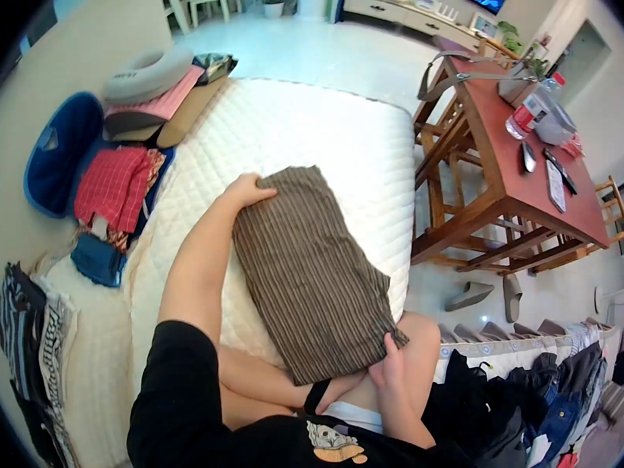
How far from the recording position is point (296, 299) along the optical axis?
18.94 inches

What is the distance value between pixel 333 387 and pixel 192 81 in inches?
35.48

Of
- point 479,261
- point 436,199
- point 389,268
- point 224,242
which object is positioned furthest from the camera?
point 479,261

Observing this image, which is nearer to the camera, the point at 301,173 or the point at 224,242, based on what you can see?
the point at 224,242

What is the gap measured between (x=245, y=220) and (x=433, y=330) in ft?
1.584

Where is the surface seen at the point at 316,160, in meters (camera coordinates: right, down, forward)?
(0.010, -0.188, 0.591)

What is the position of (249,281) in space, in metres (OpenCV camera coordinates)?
(-0.129, 0.096, 0.477)

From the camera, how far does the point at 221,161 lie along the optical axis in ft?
1.902

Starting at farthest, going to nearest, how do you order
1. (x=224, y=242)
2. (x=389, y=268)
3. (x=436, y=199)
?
(x=436, y=199), (x=389, y=268), (x=224, y=242)

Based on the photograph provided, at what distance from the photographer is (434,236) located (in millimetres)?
700

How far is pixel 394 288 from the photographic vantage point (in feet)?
1.706

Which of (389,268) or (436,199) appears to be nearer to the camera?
(389,268)

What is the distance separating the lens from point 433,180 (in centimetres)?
80.3

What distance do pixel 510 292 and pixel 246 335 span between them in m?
1.242

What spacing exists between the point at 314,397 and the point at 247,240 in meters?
0.383

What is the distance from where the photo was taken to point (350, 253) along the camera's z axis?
0.500m

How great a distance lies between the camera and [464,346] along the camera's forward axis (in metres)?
0.502

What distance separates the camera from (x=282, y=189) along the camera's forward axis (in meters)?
0.532

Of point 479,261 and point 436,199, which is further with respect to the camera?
point 479,261

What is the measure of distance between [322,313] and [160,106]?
65.8cm

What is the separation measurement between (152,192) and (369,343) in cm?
64.0

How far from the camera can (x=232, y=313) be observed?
487mm

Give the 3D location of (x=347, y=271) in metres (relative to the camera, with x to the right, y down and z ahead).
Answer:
(0.074, 0.078, 0.495)
